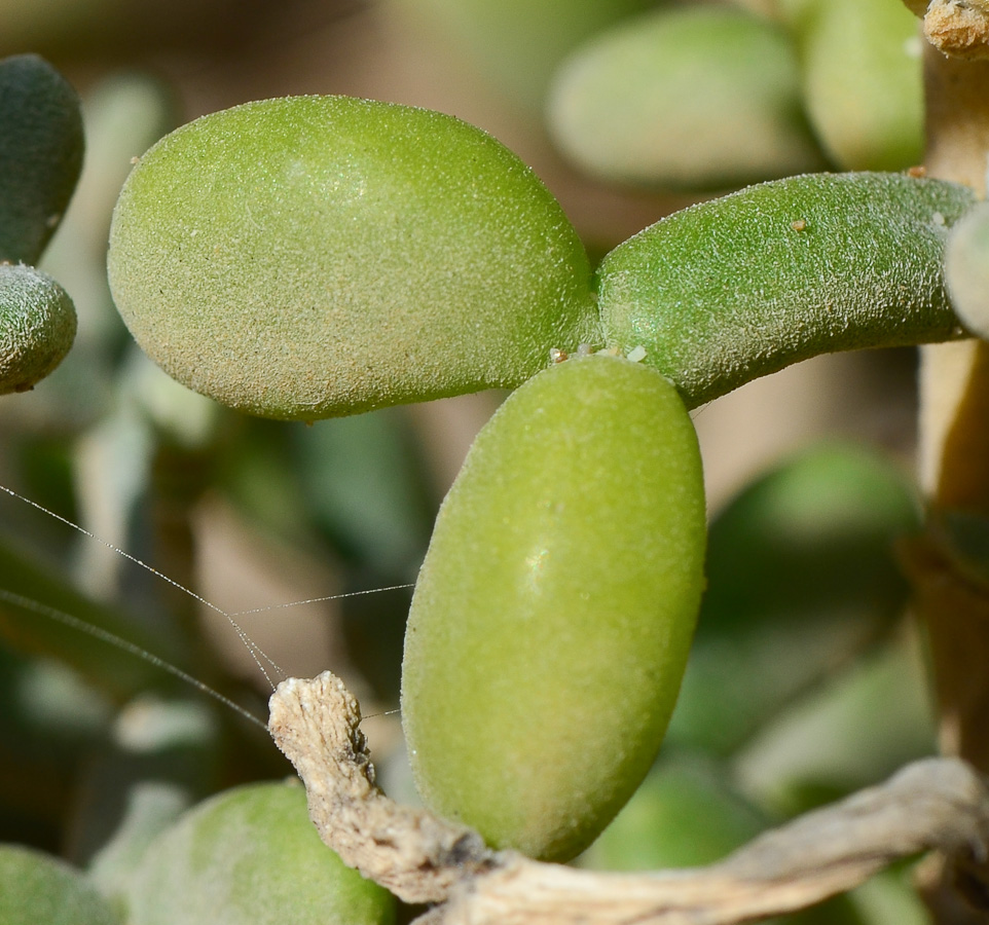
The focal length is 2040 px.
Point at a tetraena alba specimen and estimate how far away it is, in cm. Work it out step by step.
Pixel: (558, 606)
Opposite edges: (501, 845), (616, 360)
Apparent span = √((616 - 501)² + (845 - 360)²) = 498 px
Physical span ≈ 1.0 cm
Distance = focal length · physical span / apparent span = 2040 · 1.0 / 498 = 4.1 cm
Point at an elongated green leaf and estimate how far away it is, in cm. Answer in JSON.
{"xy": [783, 278], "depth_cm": 4.5}
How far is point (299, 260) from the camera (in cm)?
4.3
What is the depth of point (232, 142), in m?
0.04
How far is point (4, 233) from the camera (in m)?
0.05
